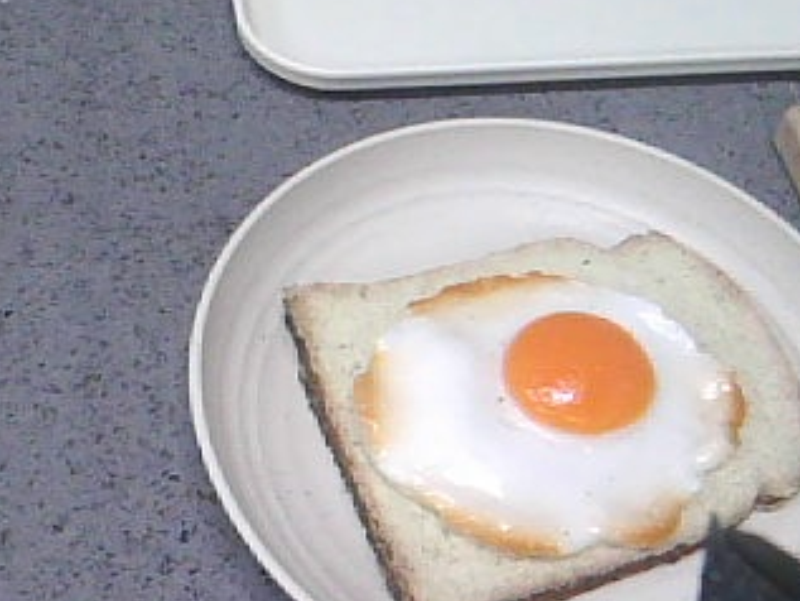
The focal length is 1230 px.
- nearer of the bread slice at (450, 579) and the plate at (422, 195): The bread slice.
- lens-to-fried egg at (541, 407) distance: 33.1 cm.
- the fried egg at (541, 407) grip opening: 9.0 cm.
